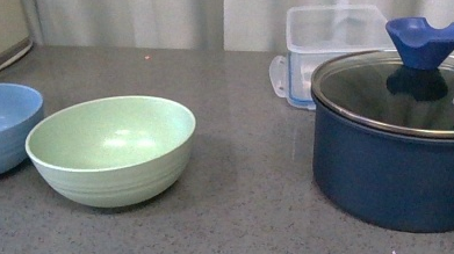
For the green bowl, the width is 0.128 m.
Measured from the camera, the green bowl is 0.441 m away.
